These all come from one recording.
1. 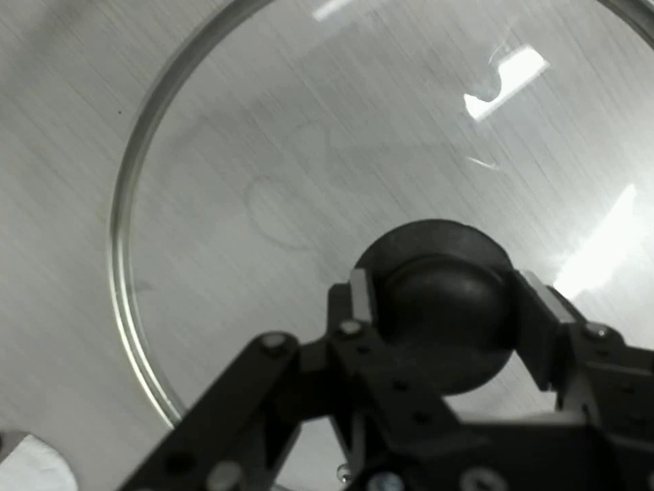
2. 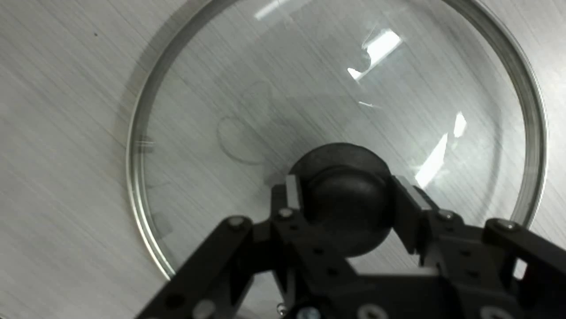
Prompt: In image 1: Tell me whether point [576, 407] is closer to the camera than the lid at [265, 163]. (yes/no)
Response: yes

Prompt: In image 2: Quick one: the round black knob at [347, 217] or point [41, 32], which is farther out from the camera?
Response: point [41, 32]

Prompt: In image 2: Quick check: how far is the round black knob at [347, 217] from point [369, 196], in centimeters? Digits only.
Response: 1.4

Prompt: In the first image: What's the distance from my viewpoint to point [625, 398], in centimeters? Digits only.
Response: 9.2

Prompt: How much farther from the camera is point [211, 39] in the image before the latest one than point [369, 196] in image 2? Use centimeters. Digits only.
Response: 4.3

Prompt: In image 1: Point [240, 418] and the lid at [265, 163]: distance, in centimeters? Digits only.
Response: 20.4

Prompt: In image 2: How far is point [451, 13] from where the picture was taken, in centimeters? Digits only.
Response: 19.0

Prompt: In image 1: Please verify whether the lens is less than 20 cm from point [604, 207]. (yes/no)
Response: no

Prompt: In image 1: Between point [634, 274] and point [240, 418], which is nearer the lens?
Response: point [240, 418]

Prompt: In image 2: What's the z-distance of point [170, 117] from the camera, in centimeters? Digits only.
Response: 20.2

